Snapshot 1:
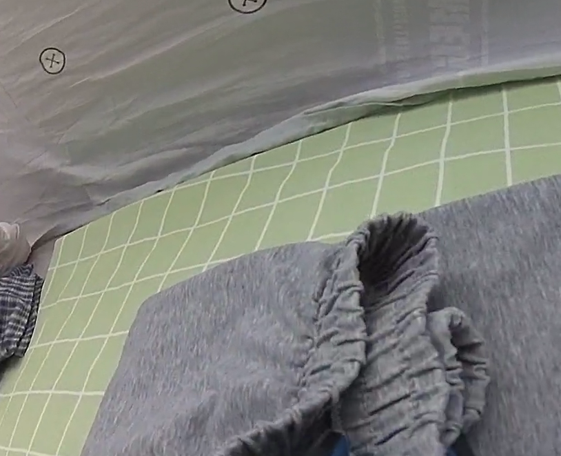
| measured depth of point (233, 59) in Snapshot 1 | 0.40 meters |
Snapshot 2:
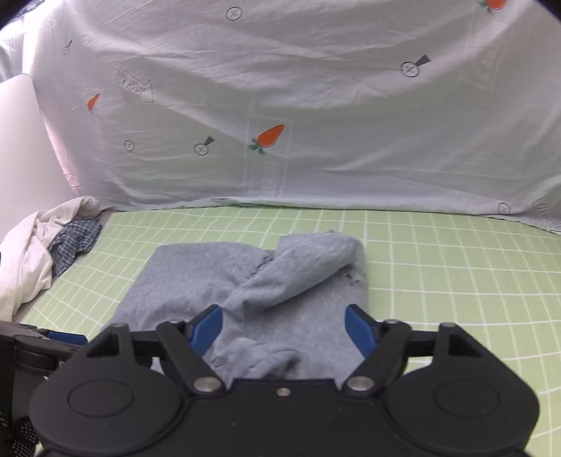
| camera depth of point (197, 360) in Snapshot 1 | 0.24 meters |
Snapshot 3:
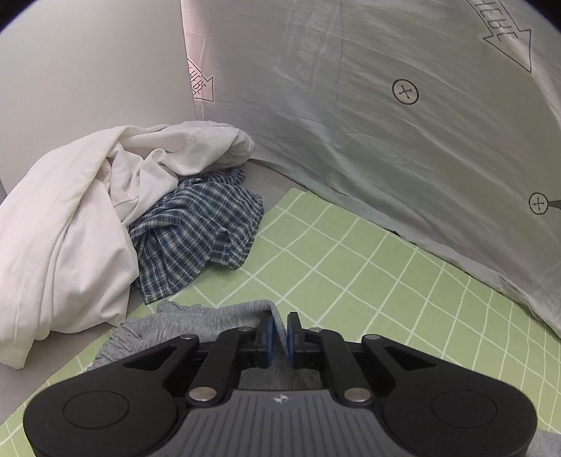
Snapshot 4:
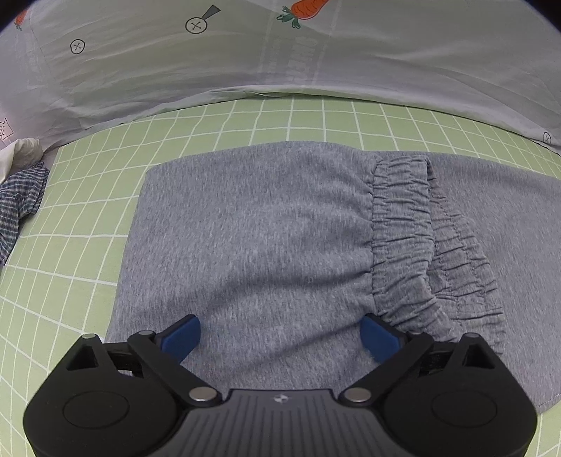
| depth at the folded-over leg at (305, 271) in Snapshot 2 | 0.23 meters |
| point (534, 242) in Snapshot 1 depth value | 0.19 meters |
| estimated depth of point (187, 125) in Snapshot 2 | 0.43 meters |
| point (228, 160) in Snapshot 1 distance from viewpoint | 0.43 meters |
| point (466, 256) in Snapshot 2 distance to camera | 0.31 meters |
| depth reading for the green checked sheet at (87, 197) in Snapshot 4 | 0.25 meters |
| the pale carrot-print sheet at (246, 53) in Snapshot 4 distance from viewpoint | 0.27 meters |
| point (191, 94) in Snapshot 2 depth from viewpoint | 0.39 meters |
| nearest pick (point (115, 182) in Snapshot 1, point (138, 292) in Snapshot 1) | point (138, 292) in Snapshot 1 |
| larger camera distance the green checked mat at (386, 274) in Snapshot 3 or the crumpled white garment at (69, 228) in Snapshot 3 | the green checked mat |
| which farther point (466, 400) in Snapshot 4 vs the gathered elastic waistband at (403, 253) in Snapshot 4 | the gathered elastic waistband at (403, 253) in Snapshot 4 |
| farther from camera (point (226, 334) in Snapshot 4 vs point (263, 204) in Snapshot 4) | point (263, 204) in Snapshot 4 |
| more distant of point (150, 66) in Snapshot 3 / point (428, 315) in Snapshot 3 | point (150, 66) in Snapshot 3 |
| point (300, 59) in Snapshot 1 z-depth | 0.39 meters |
